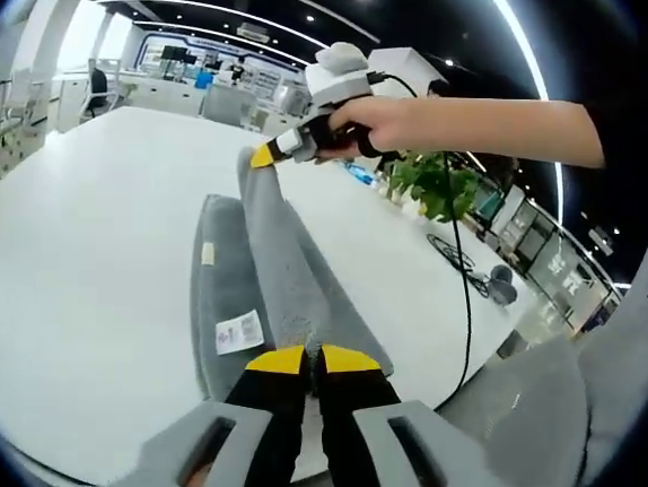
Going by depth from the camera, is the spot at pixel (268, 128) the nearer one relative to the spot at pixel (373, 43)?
Yes.
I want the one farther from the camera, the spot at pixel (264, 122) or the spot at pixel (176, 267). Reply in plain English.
The spot at pixel (264, 122) is the farther one.
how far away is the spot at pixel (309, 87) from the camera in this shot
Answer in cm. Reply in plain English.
Somewhere near 23.1 cm.
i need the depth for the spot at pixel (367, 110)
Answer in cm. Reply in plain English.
20.9 cm, roughly.
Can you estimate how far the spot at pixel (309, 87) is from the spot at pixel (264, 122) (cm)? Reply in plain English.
It's about 267.9 cm.
